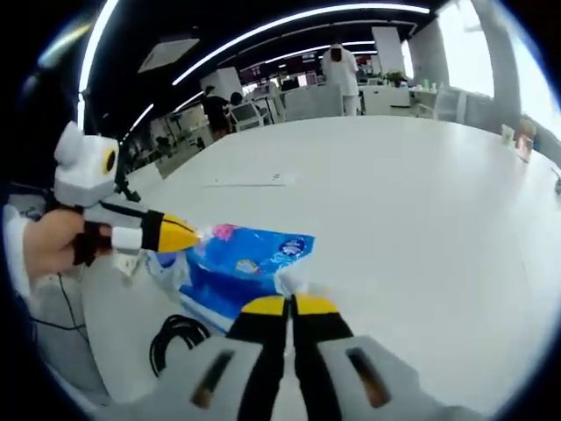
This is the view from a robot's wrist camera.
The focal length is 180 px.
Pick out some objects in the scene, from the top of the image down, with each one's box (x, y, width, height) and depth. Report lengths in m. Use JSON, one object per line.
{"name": "green potted plant", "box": [385, 71, 22, 16], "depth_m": 1.949}
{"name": "white cabinet", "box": [359, 85, 51, 31], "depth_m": 2.074}
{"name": "white office chair", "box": [231, 102, 35, 30], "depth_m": 2.563}
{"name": "black coiled cable", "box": [150, 315, 60, 61], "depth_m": 0.166}

